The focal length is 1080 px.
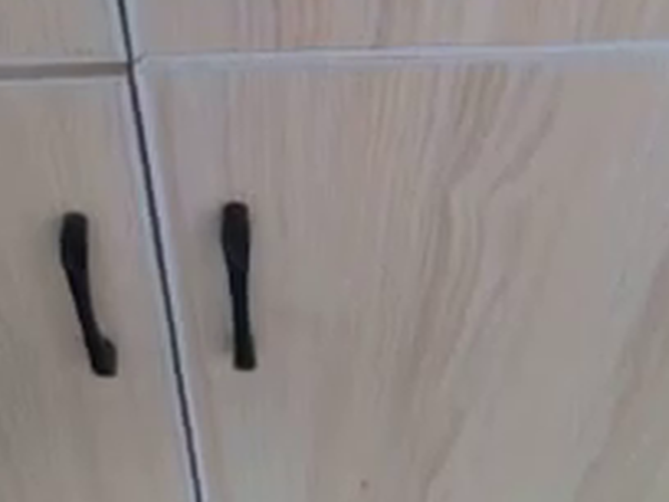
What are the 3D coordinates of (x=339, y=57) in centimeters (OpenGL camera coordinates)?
(0.1, 7.8, -42.6)

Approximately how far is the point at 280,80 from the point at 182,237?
12.3cm

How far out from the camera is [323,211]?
0.517 metres

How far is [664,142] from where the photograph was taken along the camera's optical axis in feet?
1.611

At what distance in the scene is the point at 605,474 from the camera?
0.782 metres

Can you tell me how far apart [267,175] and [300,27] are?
0.311 ft

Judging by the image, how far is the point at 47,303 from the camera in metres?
0.571

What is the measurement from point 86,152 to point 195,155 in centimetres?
4.8

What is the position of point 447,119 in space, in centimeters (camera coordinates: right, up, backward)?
(4.8, 5.8, -46.8)

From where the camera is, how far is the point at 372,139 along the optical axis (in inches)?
18.67

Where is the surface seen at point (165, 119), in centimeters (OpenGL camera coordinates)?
(-7.2, 5.6, -44.6)

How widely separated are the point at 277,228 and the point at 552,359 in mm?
215

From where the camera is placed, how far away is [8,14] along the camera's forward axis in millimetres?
387

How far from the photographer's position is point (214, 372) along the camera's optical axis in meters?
0.644

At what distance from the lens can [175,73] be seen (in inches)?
16.66

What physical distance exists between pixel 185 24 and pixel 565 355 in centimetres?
34.6

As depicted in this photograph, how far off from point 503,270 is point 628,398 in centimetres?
17.8

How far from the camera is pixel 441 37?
0.426m
